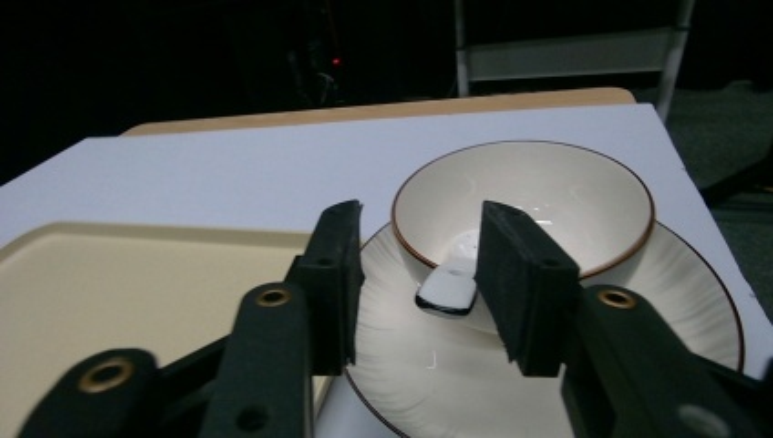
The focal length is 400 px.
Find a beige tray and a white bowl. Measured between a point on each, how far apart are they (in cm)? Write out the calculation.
Beige tray: pixel (112, 287), depth: about 31.0 cm
White bowl: pixel (580, 194), depth: about 21.3 cm
Gap in the image plane: about 32.8 cm
Depth gap = 31.0 - 21.3 = 9.7 cm
Straight-line distance = sqrt(gap in the image plane^2 + depth gap^2) = sqrt(32.8^2 + 9.7^2) = 34.2 cm
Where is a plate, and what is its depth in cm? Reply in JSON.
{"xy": [438, 384], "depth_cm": 18.9}
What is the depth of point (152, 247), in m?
0.344
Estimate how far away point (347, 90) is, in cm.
197.7
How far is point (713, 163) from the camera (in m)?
1.264
